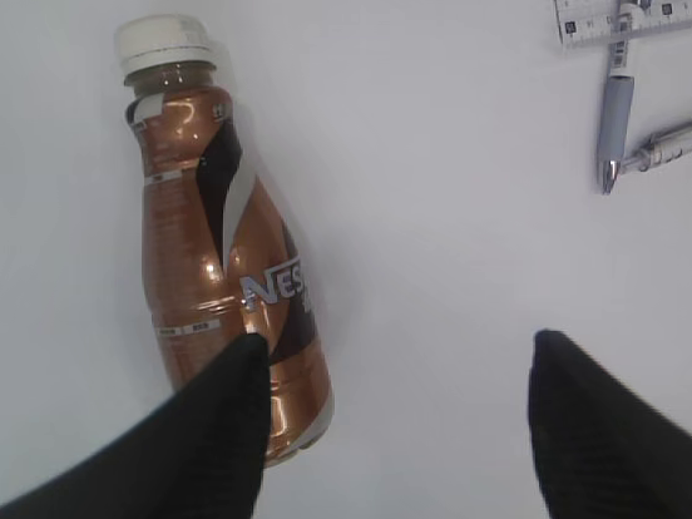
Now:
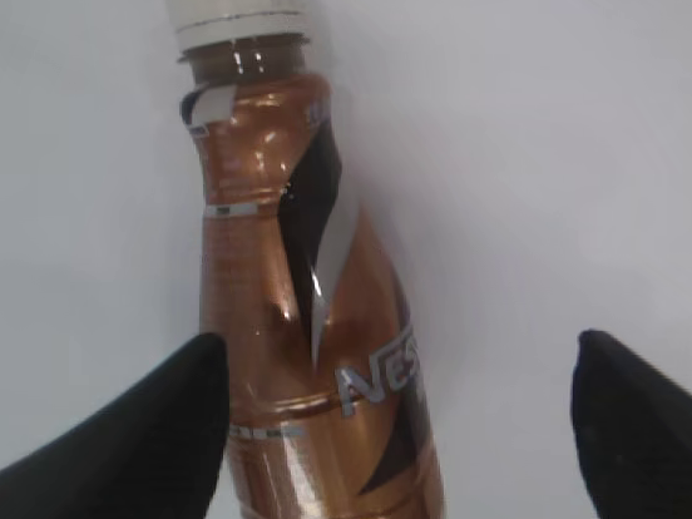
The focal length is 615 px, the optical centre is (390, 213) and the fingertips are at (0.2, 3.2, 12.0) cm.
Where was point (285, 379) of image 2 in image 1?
[204, 288]
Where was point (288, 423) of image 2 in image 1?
[209, 318]
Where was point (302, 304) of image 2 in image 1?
[215, 235]
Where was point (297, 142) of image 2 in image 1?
[208, 129]
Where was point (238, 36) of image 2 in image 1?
[165, 62]
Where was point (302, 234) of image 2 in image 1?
[213, 190]
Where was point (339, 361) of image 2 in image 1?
[242, 273]
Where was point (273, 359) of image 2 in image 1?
[196, 275]
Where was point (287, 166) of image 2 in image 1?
[201, 144]
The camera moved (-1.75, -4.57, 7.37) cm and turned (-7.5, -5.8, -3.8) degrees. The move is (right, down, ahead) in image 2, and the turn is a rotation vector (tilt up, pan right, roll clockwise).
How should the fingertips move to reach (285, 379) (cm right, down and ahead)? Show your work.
Match in image 1: (204, 288)
Lens distortion: small
Corrected for the turn = (204, 288) rotated by (7.5, 5.8, 3.8) degrees = (269, 196)
Parallax in y = 196 - 379 = -183 px
Pixels from centre = 196 - 213 = -17 px
Depth = (focal length * move down - pixels from centre * move ahead) / parallax = (615 * (-4.57) - (-17) * 7.37) / (-183) = (-2810.55 - (-125.29)) / (-183) = -2685.26 / (-183) = 14.7 cm
Right of the camera = (x - centre x) * depth / focal length = (285 - 390) * 14.7 / 615 = -2.5 cm
Down from the camera = (y - centre y) * depth / focal length = (379 - 213) * 14.7 / 615 = 4.0 cm
From the fingertips = (right, down, depth) - fingertips = (-2.5, 4.0, 14.7) - (0.2, 3.2, 12.0) = (-2.7, 0.8, 2.7) cm
Between the fingers? no
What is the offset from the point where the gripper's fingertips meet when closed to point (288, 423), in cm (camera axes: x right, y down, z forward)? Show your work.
Match in image 1: (209, 318)
Lens distortion: small
Corrected for the turn = (209, 318) rotated by (7.5, 5.8, 3.8) degrees = (273, 225)
Parallax in y = 225 - 423 = -198 px
Pixels from centre = 225 - 213 = 12 px
Depth = (focal length * move down - pixels from centre * move ahead) / parallax = (615 * (-4.57) - 12 * 7.37) / (-198) = (-2810.55 - 88.44) / (-198) = -2898.99 / (-198) = 14.6 cm
Right of the camera = (x - centre x) * depth / focal length = (288 - 390) * 14.6 / 615 = -2.4 cm
Down from the camera = (y - centre y) * depth / focal length = (423 - 213) * 14.6 / 615 = 5.0 cm
From the fingertips = (right, down, depth) - fingertips = (-2.4, 5.0, 14.6) - (0.2, 3.2, 12.0) = (-2.6, 1.8, 2.6) cm
Between the fingers? no
